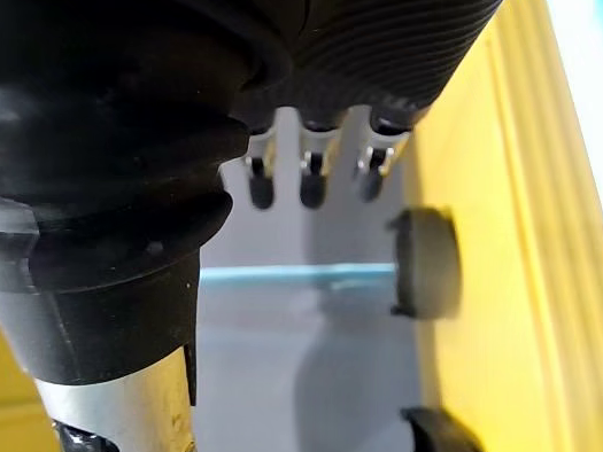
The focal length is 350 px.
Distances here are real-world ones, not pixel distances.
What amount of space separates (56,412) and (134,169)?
0.062 metres

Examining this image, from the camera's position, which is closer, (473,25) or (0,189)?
(0,189)

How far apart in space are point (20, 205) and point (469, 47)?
98 millimetres

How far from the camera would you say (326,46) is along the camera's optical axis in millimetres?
76

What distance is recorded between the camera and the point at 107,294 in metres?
0.061

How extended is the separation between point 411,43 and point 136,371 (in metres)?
0.091

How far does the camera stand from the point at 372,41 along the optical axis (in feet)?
0.249

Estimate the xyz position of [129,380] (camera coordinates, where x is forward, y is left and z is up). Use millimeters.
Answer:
(70, 37, -33)

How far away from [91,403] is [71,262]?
3.9cm

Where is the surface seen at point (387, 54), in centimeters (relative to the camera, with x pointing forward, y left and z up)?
(8.0, -1.9, 3.7)

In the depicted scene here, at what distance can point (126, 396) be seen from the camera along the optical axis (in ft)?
0.235

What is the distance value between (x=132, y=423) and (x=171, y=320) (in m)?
0.028

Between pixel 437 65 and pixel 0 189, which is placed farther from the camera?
pixel 437 65

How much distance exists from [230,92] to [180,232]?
0.085ft

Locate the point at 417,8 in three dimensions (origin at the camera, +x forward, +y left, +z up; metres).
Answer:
(0.070, -0.022, 0.041)

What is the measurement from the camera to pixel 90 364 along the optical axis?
65 millimetres

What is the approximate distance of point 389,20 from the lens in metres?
0.071

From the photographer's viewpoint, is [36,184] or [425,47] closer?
[36,184]

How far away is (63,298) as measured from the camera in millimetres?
58

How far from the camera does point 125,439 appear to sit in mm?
76

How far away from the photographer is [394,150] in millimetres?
156
